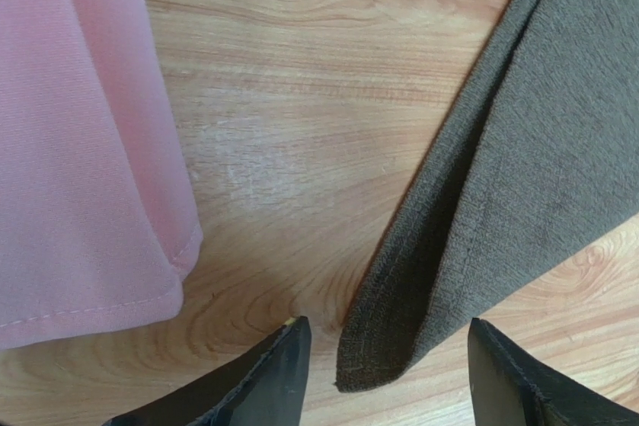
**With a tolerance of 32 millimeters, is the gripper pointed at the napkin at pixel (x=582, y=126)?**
no

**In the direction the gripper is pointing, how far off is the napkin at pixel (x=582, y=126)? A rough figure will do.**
About 0.09 meters, forward only.

